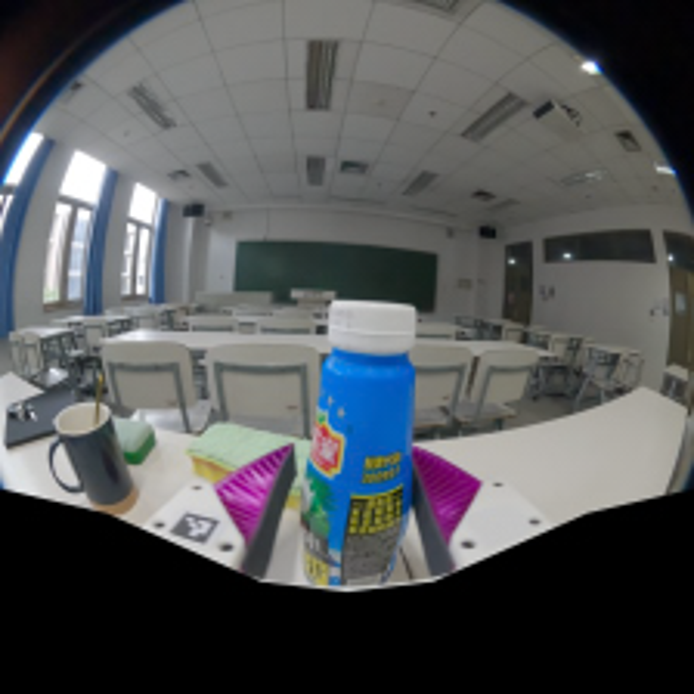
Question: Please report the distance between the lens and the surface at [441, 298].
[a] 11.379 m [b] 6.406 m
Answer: [b]

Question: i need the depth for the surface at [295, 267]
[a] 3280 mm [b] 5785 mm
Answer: [b]

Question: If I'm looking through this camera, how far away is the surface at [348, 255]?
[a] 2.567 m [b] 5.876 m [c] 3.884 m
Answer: [b]

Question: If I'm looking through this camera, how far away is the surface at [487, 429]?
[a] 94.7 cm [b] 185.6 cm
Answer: [b]

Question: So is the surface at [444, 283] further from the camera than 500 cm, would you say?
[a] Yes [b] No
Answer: [a]

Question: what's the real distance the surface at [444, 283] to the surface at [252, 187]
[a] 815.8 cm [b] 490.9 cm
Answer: [b]

